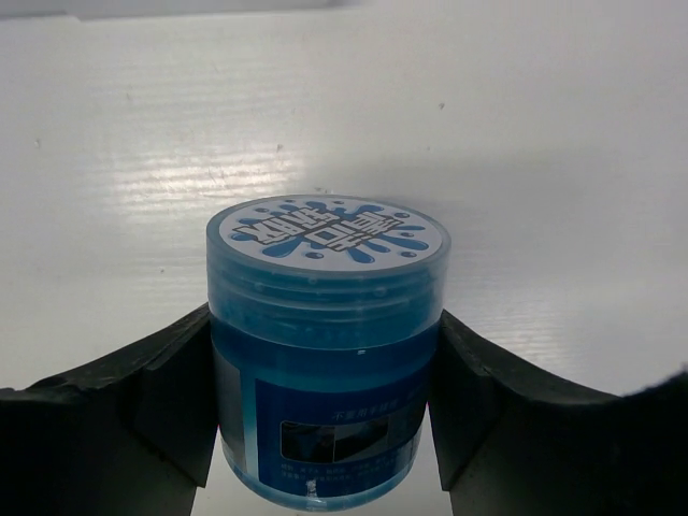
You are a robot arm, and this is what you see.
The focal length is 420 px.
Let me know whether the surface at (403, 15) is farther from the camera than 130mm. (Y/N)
Y
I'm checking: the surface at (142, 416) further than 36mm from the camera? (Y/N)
Y
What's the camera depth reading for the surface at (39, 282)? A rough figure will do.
220mm
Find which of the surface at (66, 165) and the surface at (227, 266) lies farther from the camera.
The surface at (66, 165)
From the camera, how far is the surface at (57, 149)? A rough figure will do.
211mm
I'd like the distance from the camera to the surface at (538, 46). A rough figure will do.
222mm
